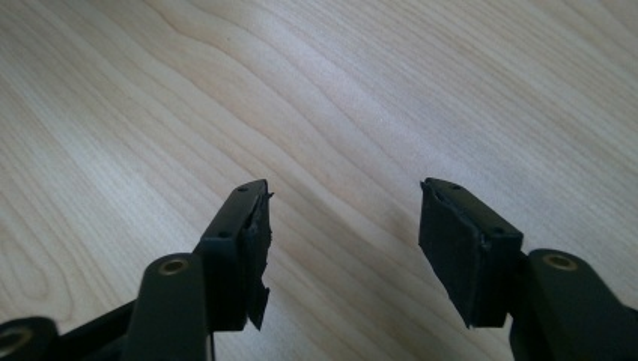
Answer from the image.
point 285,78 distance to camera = 13.6 centimetres
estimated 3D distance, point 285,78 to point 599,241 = 13.1 centimetres
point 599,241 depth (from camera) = 11.3 centimetres
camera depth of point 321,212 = 12.3 centimetres
